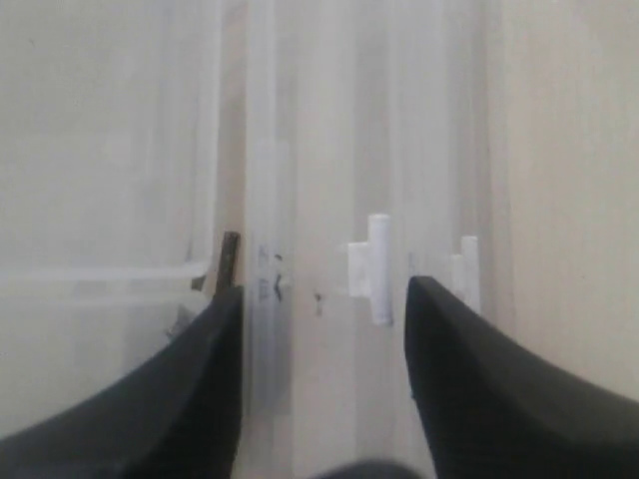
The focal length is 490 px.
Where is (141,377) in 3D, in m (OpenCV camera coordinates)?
(-0.028, 0.025, 0.077)

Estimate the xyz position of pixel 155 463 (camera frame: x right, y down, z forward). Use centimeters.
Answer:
(-1.7, 2.6, 5.3)

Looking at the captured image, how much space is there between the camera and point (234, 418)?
101 mm

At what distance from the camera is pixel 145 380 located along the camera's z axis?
0.250ft

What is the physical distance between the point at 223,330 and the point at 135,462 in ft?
0.144

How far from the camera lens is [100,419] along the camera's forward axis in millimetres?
64

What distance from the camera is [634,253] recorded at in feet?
0.522

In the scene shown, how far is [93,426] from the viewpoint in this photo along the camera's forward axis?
6.1cm

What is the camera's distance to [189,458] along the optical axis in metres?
0.066

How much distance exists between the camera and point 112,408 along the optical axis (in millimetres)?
67

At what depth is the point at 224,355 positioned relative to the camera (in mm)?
91

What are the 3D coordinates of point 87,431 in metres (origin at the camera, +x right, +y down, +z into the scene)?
(-0.028, 0.026, 0.060)

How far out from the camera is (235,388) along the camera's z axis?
101mm
